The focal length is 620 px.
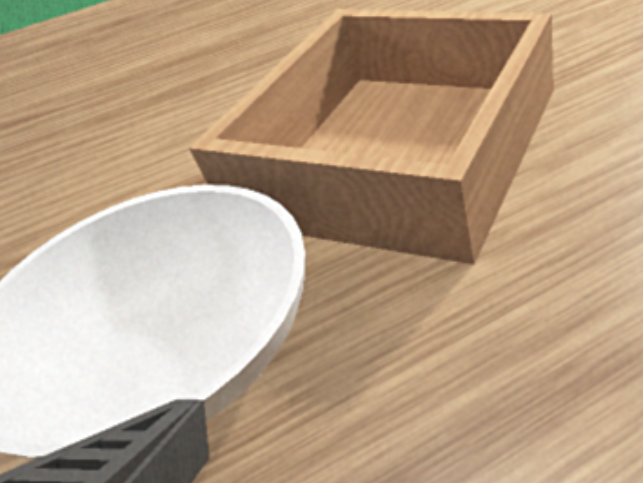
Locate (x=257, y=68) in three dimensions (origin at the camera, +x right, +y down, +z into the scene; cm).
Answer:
(-3.5, -10.1, 37.7)

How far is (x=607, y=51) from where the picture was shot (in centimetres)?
29.4

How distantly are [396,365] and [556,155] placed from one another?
0.12 meters

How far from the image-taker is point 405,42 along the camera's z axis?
298 mm

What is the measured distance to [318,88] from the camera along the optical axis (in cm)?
29.9

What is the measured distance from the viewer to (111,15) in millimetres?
503

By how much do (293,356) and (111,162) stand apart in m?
0.17

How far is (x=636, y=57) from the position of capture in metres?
0.28

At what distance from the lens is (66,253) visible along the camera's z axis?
0.24 m

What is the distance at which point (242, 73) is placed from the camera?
0.38m

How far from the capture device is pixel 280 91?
0.905ft

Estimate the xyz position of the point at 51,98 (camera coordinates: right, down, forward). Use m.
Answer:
(-0.155, -0.085, 0.412)

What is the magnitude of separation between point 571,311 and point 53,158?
27.8 cm

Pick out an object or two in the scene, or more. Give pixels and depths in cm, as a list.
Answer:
- tray (398, 113): 29.5 cm
- bowl (129, 318): 23.8 cm
